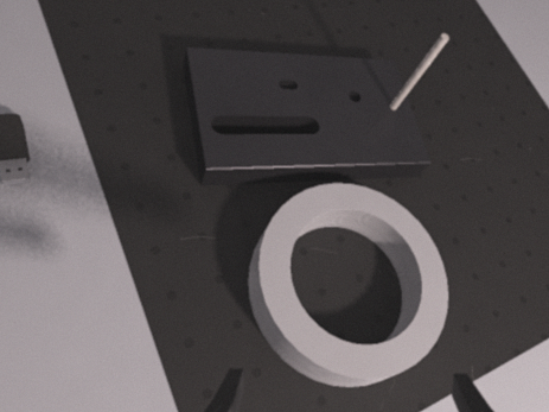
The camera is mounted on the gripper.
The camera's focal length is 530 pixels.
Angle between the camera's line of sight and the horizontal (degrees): 59
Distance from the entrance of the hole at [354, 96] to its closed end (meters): 0.005
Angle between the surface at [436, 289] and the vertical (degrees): 90
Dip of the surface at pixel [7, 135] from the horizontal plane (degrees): 0
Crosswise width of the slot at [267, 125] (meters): 0.013
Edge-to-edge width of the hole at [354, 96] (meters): 0.009
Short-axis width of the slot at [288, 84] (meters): 0.007
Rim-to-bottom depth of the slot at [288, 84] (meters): 0.006
